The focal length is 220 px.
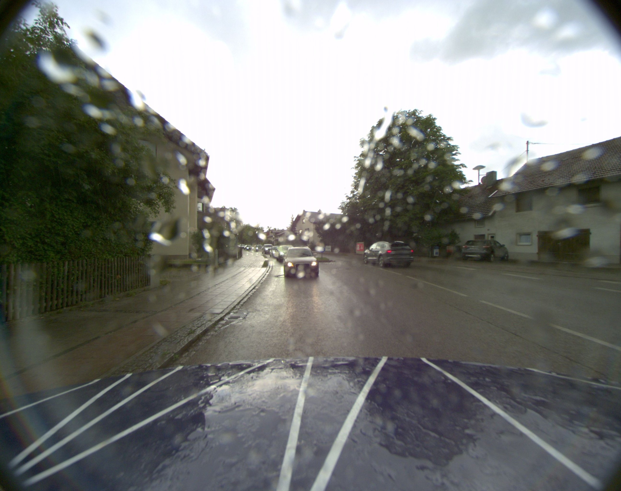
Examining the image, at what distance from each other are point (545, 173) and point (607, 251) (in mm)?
7162

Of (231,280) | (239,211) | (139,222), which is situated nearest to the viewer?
(139,222)

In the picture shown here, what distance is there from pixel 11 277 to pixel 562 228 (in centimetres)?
2518

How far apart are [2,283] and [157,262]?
3912 mm

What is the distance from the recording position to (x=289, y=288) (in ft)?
27.9

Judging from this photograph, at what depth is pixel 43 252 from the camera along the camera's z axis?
4369mm

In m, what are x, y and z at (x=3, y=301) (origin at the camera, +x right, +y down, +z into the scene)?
(-5.18, 0.89, 3.66)

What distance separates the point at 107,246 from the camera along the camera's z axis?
5686 mm

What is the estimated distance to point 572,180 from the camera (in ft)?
47.0

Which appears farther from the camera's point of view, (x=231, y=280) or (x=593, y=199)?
(x=593, y=199)

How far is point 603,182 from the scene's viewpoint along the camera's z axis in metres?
13.4

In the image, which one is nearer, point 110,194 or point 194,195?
point 110,194

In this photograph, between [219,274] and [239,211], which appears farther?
[239,211]

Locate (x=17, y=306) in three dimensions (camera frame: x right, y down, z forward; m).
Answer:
(-5.22, 1.03, 3.87)

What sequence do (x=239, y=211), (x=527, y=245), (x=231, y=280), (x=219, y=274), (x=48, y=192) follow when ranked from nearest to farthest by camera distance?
(x=48, y=192)
(x=231, y=280)
(x=219, y=274)
(x=527, y=245)
(x=239, y=211)

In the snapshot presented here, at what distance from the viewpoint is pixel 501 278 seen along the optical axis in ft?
30.1

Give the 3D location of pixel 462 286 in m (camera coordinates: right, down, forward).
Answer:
(5.37, 1.38, 7.76)

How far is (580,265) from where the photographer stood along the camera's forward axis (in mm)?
13374

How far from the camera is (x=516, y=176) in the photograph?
19.2 meters

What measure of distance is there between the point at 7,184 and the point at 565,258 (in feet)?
82.5

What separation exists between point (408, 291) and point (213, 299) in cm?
632

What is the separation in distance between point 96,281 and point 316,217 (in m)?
52.5

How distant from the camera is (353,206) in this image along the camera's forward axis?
75.9 feet
